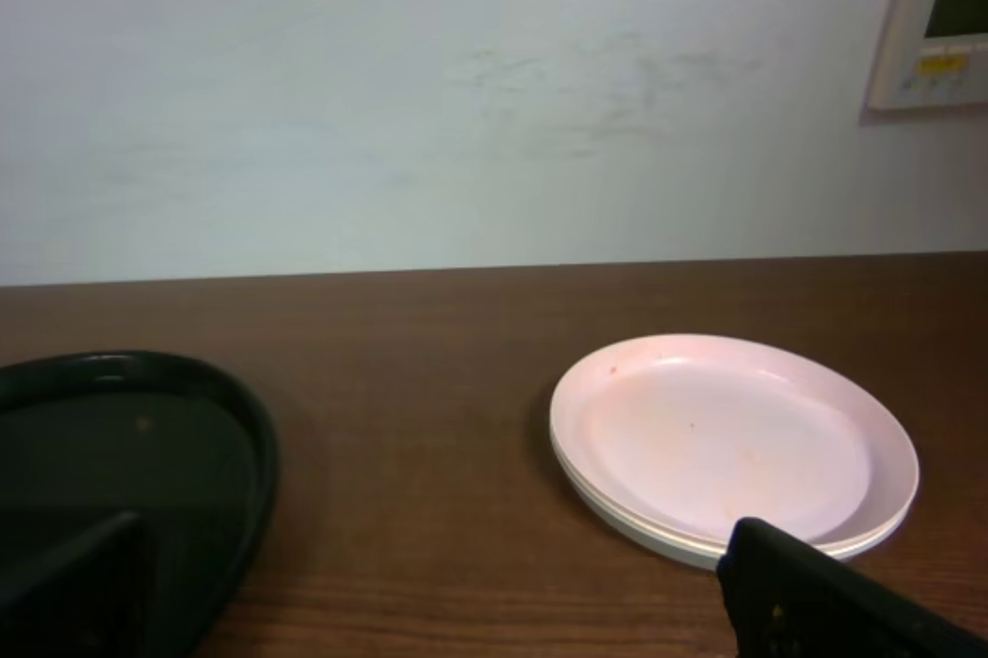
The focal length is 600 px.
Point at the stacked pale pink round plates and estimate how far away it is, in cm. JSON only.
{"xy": [735, 440], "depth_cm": 35.1}
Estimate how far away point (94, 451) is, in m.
0.399
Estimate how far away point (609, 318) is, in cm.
51.0
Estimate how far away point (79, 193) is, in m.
0.625
